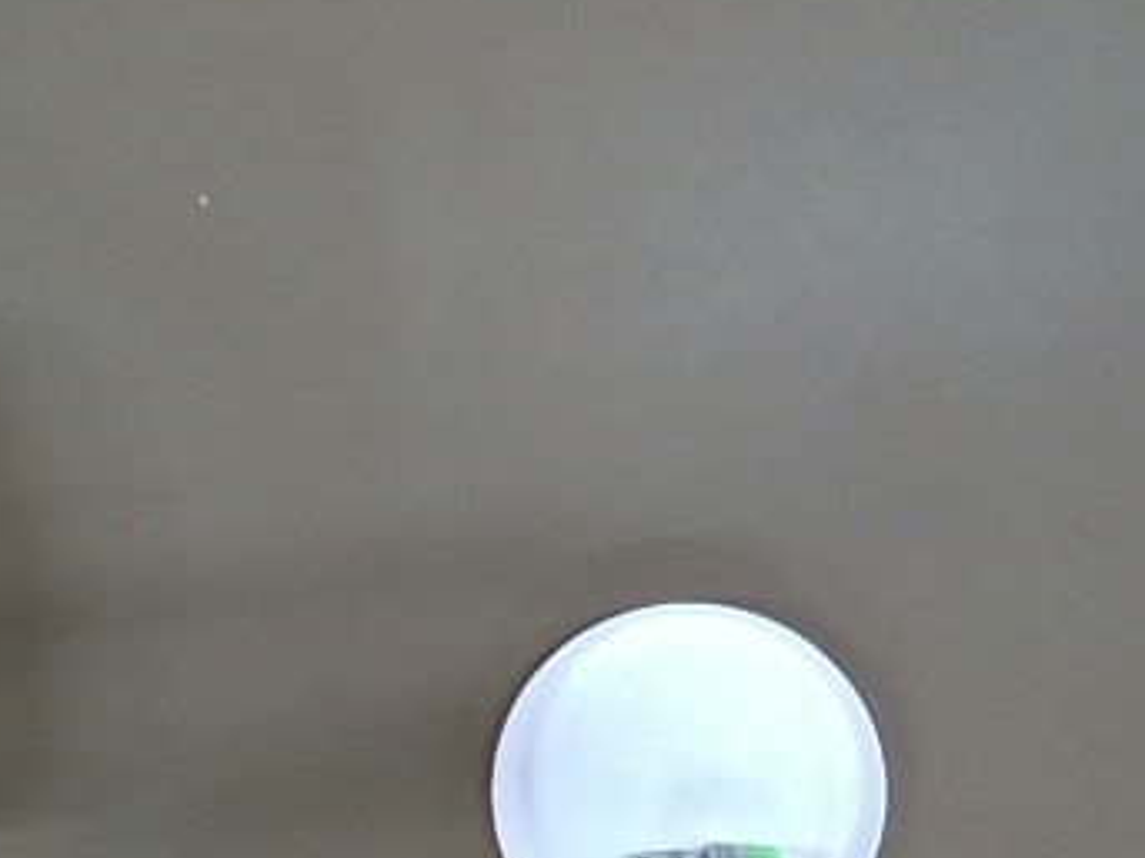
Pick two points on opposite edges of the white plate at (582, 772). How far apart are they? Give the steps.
Real size ≈ 18.5 cm
Edges: (492, 794), (886, 794)
Apparent size = 886 - 492 = 394 px
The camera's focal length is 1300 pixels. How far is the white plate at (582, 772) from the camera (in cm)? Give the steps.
Depth = focal length · real size / apparent size = 1300 · 18.5 / 394 = 61.0 cm
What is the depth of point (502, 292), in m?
0.60
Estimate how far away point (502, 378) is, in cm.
60.1
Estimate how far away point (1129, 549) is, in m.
0.60
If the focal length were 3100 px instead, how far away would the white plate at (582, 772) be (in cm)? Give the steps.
Depth = focal length · real size / apparent size = 3100 · 18.5 / 394 = 145.6 cm
